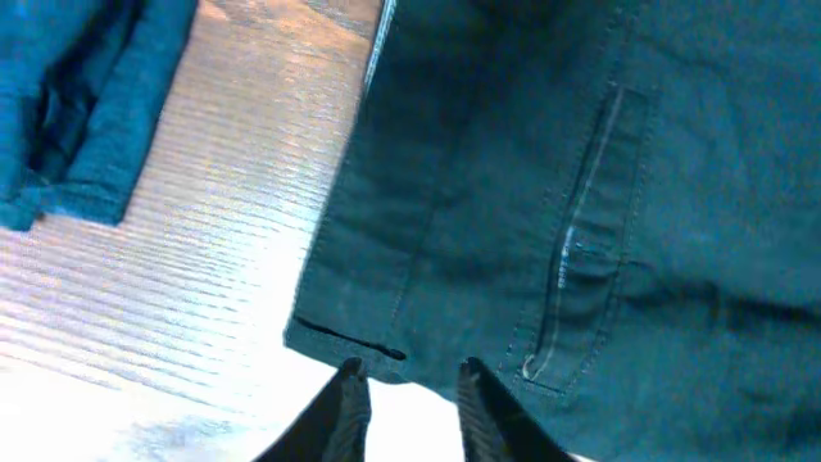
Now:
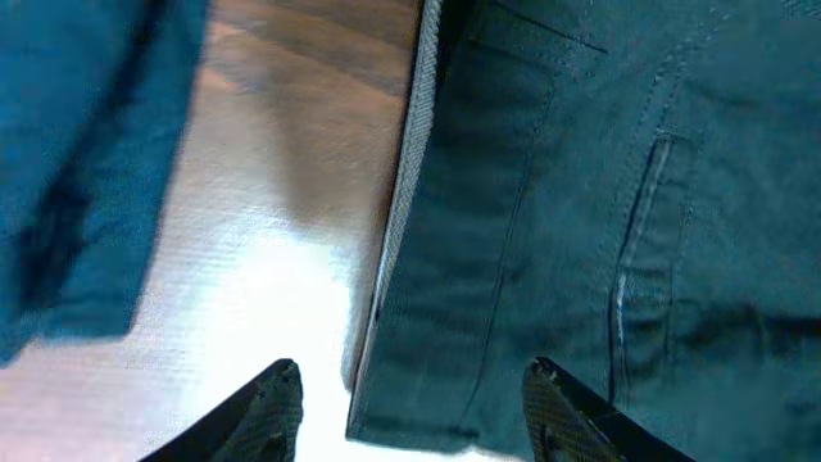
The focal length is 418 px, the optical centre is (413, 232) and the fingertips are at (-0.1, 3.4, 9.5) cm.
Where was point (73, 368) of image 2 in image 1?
[75, 245]
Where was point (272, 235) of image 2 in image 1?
[249, 151]
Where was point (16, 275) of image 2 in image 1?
[23, 134]
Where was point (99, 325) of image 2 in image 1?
[98, 207]
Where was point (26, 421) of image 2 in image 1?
[36, 285]
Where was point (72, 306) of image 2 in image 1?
[77, 185]
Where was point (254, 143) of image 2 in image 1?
[241, 68]
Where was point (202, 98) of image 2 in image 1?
[202, 24]
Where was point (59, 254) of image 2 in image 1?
[69, 136]
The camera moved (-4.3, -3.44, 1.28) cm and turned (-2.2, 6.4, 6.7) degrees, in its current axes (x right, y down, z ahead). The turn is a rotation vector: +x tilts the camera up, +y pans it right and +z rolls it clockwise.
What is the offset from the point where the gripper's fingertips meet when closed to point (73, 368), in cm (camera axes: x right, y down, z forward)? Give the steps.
In image 1: (75, 245)
Lens distortion: small
Without the rotation = (75, 245) rotated by (2.2, -6.4, -6.7) degrees = (-6, 276)
Disparity in y = 276 - 368 = -92 px
Pixels from centre = 276 - 232 = 44 px
Depth = (focal length · move down - pixels from centre · move ahead) / disparity = (418 · (-3.44) - 44 · 1.28) / (-92) = (-1437.92 - 56.32) / (-92) = -1494.24 / (-92) = 16.2 cm
Right of the camera ≈ -13.3 cm
Down from the camera ≈ 5.4 cm
From the fingertips = (right, down, depth) - fingertips = (-13.3, 5.4, 16.2) - (-0.1, 3.4, 9.5) = (-13.2, 2.0, 6.7) cm
Is that point where the fingertips would close? no
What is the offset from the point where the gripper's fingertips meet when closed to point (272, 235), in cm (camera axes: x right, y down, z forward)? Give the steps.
In image 1: (249, 151)
Lens distortion: small
Without the rotation = (249, 151) rotated by (2.2, -6.4, -6.7) degrees = (181, 153)
Disparity in x = 181 - 272 = -91 px
Pixels from centre = 181 - 413 = -232 px
Depth = (focal length · move right - pixels from centre · move ahead) / disparity = (418 · (-4.3) - (-232) · 1.28) / (-91) = (-1797.4 - (-296.96)) / (-91) = -1500.44 / (-91) = 16.5 cm
Right of the camera = (x - centre x) · depth / focal length = (272 - 413) · 16.5 / 418 = -5.6 cm
Down from the camera = (y - centre y) · depth / focal length = (235 - 232) · 16.5 / 418 = 0.1 cm
From the fingertips = (right, down, depth) - fingertips = (-5.6, 0.1, 16.5) - (-0.1, 3.4, 9.5) = (-5.5, -3.3, 7.0) cm
Is that point where the fingertips would close? no
